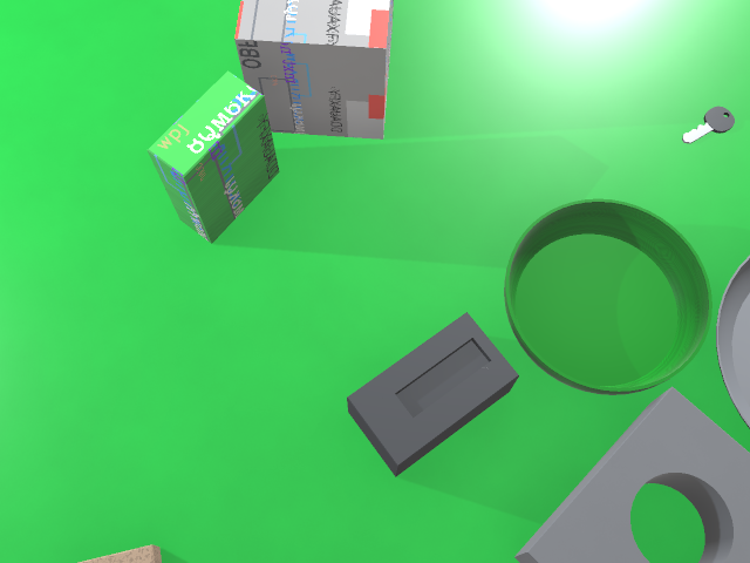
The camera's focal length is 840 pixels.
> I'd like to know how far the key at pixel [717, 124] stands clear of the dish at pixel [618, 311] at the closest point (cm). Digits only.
8
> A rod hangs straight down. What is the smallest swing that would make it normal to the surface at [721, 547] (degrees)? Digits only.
90
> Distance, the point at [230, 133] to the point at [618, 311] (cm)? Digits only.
26
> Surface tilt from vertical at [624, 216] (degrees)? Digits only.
11
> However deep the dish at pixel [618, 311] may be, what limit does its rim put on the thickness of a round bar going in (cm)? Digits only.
12
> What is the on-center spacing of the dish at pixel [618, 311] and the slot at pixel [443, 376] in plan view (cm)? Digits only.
11
